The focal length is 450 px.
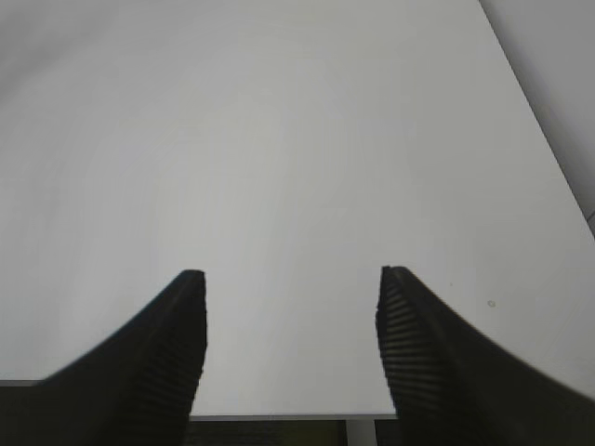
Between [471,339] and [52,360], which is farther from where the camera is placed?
[52,360]

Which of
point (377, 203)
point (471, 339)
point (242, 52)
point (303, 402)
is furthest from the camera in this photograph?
point (242, 52)

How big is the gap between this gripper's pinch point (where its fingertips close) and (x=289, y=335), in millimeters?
196

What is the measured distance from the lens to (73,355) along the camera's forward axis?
0.31 m

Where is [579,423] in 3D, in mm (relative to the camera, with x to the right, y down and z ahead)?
(36, 28, 59)

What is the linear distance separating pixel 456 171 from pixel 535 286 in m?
0.11

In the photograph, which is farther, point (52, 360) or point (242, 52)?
point (242, 52)

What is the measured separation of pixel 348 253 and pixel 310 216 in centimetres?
4.4

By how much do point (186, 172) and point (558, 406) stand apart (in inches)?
14.09

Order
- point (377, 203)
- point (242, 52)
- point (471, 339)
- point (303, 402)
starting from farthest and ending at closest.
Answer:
point (242, 52) > point (377, 203) > point (303, 402) > point (471, 339)

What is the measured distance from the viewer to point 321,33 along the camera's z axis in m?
0.50

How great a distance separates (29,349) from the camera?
308 millimetres

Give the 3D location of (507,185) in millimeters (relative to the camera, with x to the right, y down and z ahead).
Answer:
(171, -17, 378)

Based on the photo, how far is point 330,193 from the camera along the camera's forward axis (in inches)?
14.74

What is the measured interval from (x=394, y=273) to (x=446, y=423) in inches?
1.60

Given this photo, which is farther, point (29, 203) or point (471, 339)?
point (29, 203)

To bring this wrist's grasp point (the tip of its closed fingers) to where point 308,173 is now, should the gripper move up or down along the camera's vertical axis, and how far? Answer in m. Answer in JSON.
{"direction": "up", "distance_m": 0.053}

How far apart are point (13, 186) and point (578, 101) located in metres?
0.49

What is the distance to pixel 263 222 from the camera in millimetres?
359

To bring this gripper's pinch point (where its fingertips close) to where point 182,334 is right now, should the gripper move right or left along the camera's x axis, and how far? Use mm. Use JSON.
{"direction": "left", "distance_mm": 23}

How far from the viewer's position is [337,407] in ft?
0.93

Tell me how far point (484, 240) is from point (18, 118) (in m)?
0.42

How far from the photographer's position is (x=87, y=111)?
0.43 meters

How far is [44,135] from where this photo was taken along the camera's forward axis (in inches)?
16.32

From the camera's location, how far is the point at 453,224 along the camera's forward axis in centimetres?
35.7

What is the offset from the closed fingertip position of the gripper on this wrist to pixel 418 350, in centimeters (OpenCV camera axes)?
(2.4, 0.3, -3.1)

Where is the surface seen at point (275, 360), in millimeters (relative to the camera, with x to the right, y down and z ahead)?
(-16, 101, 298)
